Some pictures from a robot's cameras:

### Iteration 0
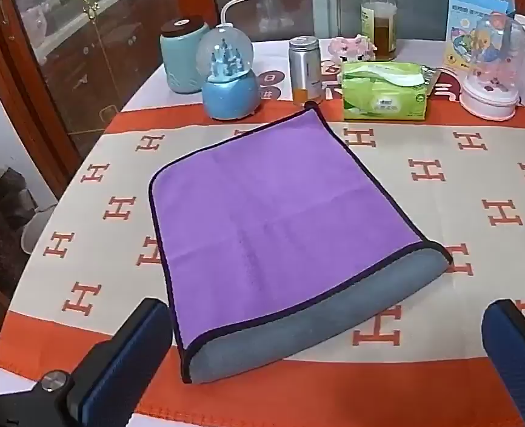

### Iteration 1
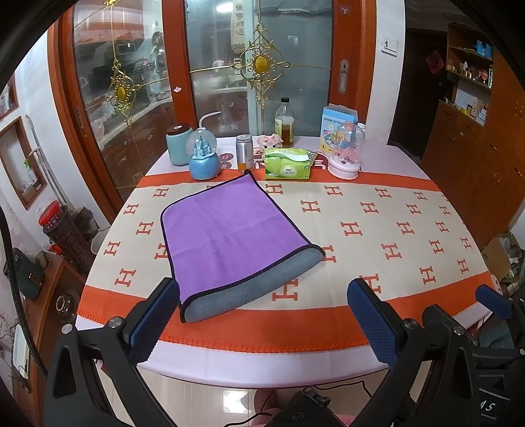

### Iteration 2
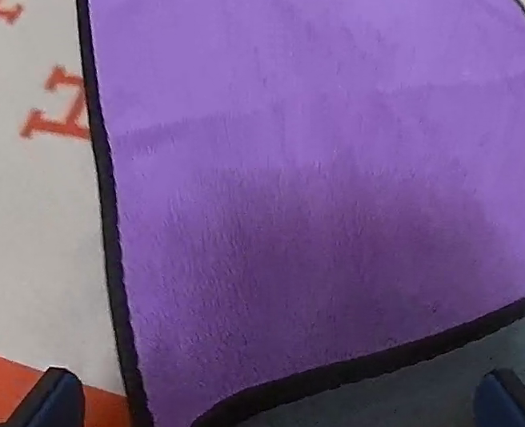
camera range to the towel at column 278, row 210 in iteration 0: 462 millimetres
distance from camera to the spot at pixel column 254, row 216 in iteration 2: 197 millimetres
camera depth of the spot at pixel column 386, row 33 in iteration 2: 255 millimetres
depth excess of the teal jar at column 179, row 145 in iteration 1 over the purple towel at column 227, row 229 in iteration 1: 168 millimetres
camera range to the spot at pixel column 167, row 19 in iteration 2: 242 millimetres
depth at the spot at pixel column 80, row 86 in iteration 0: 1120 millimetres
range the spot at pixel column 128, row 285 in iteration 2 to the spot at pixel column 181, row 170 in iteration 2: 53 millimetres
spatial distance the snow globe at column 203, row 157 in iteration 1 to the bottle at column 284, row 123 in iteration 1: 333 millimetres
